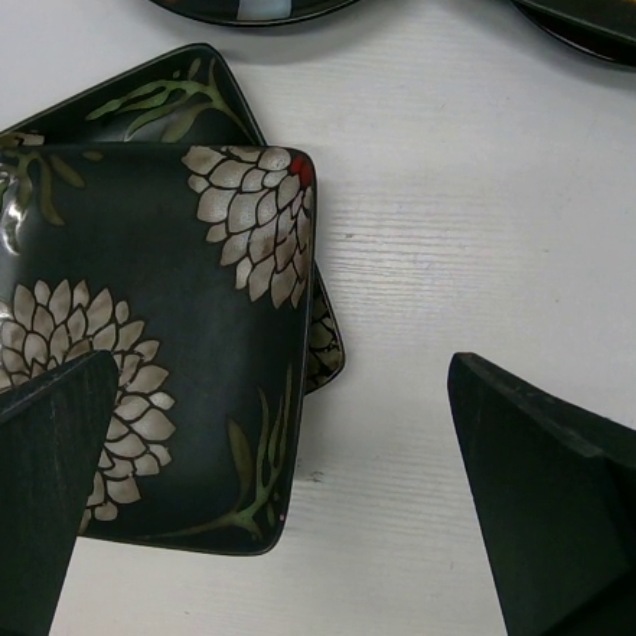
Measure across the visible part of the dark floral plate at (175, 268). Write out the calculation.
Actual span ≈ 19.3 cm
Opposite edges: (100, 536), (144, 145)
Span in pixels = √((144 - 100)² + (536 - 145)²) = 393 px
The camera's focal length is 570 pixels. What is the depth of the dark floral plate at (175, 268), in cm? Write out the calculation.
Distance = focal length × actual span / span in pixels = 570 × 19.3 / 393 = 28.0 cm
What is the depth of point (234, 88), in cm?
28.7
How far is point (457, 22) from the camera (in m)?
0.303
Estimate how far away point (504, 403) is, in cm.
11.0
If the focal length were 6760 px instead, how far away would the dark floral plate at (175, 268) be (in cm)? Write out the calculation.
Distance = focal length × actual span / span in pixels = 6760 × 19.3 / 393 = 332.0 cm
